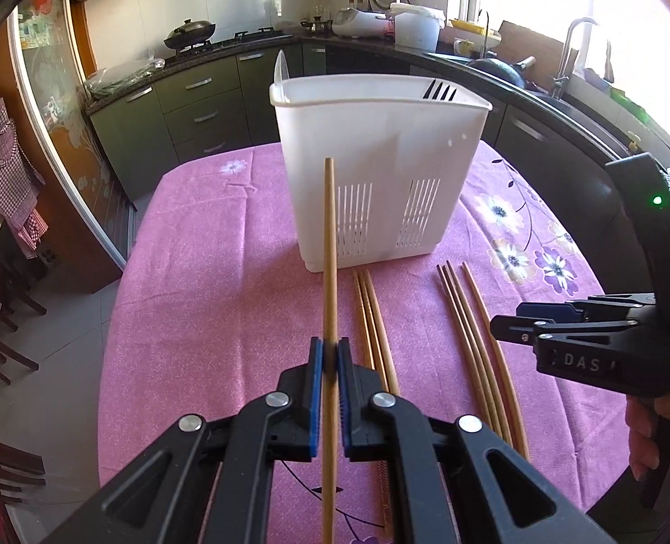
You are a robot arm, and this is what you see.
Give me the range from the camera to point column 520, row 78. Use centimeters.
About 63.7 cm
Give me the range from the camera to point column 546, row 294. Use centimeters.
About 23.7 cm
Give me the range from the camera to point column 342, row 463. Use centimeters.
About 15.8 cm
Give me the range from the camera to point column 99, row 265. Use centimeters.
About 97.7 cm
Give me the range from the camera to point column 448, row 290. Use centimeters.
About 23.8 cm
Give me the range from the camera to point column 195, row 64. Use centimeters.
About 101.2 cm
